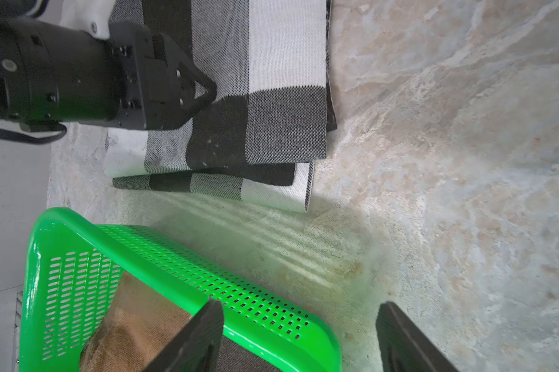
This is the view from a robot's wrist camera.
How far away does the checked scarf @ (265, 72) sit from the point where this was shot?
a: 74.0cm b: 41.2cm c: 23.0cm d: 132.8cm
c
Looking at the wrist camera feed, what's the up/down separation between the checked scarf @ (265, 72) and the gripper's pointing line?
a: 7.2cm down b: 7.2cm up
b
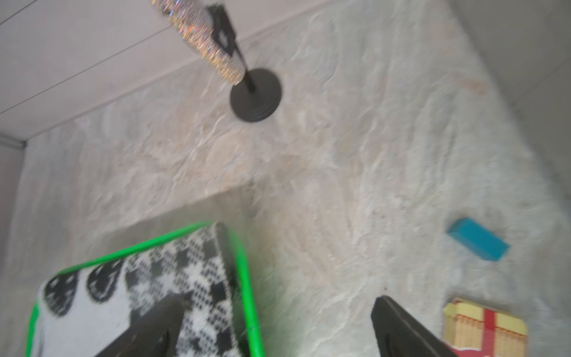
How far away does the small blue block @ (477, 243) sit from the point where this was shot?
a: 51.2cm b: 25.9cm
b
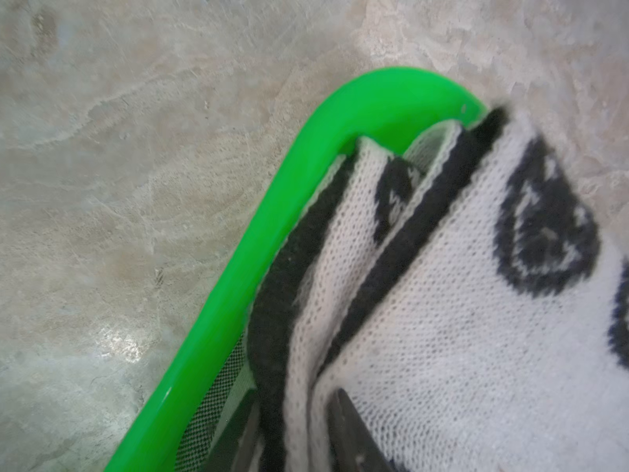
How far away does the scarf @ (461, 327) sit from the point where this was shot?
a: 52.5cm b: 30.5cm c: 10.3cm d: 17.8cm
c
